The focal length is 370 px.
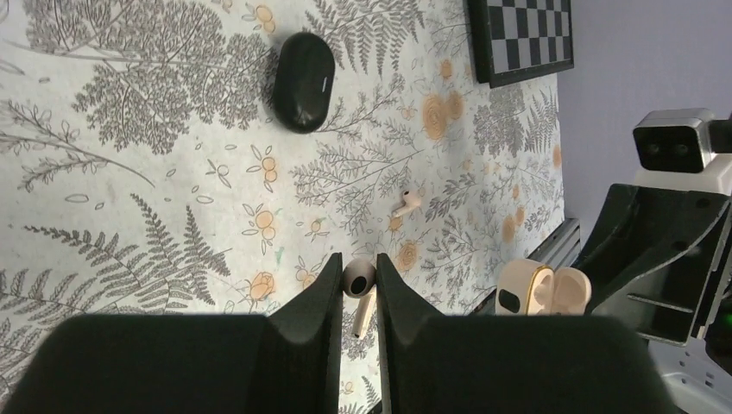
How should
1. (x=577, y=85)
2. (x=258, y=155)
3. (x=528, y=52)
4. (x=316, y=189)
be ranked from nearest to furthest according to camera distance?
(x=258, y=155) → (x=316, y=189) → (x=528, y=52) → (x=577, y=85)

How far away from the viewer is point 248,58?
0.231 metres

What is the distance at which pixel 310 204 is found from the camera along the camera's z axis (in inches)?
10.64

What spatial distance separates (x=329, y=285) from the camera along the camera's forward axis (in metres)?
0.105

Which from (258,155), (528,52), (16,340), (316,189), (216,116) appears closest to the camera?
(16,340)

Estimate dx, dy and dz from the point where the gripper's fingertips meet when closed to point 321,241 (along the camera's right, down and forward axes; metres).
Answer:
(-0.033, 0.004, 0.130)

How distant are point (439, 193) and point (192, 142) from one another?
25.0 cm

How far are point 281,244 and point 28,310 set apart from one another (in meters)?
0.131

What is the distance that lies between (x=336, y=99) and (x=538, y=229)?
44.3 cm

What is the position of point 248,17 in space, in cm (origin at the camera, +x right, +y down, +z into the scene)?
(-7.5, -12.1, 23.0)

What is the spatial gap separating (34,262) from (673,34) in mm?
772

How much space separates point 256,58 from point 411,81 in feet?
0.520

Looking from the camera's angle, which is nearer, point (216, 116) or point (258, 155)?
point (216, 116)

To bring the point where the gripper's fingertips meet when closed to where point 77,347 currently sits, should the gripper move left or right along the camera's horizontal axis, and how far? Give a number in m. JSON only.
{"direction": "left", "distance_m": 0.023}

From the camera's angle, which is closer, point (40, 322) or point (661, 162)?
point (40, 322)

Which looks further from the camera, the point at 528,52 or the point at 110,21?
the point at 528,52

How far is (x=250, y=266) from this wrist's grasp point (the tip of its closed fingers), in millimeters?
117

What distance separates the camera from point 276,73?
0.236 metres

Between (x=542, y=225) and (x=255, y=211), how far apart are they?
0.510m

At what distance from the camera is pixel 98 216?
180 millimetres

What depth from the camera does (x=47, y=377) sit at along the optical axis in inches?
1.20

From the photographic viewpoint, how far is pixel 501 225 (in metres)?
0.496

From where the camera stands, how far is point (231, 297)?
0.758ft

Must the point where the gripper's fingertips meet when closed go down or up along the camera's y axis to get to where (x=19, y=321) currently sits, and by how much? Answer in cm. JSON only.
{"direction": "down", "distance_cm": 3.0}

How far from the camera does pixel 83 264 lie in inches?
6.94

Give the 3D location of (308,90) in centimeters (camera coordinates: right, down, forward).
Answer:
(-3.8, -7.7, 23.6)

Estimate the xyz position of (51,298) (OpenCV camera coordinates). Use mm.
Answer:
(-145, 40, 169)
